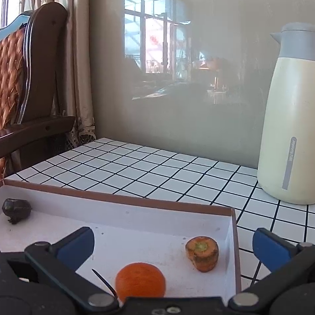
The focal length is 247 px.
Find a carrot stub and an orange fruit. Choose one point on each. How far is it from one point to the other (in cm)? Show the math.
Carrot stub: at (202, 253), depth ≈ 22.8 cm
Orange fruit: at (141, 281), depth ≈ 18.1 cm
Gap in the image plane ≈ 5.4 cm
Depth gap = 22.8 − 18.1 = 4.7 cm
Distance = √(gap in the image plane² + depth gap²) = √(5.4² + 4.7²) = 7.2 cm
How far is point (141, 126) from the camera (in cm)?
62.2
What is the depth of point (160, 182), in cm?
41.7
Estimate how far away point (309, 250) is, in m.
0.081
